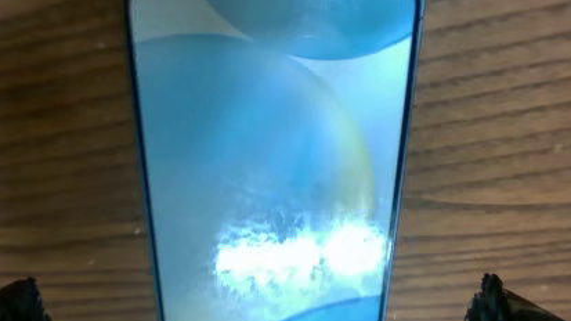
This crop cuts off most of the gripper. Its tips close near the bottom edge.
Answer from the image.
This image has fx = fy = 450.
Measured left/right from the fingertips, the phone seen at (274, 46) sits 0.3 cm right.
In the wrist camera image, the vertical offset of the phone from the gripper's pointing line is 4.5 cm up.
Measured from the camera, the phone is 11.4 cm away.
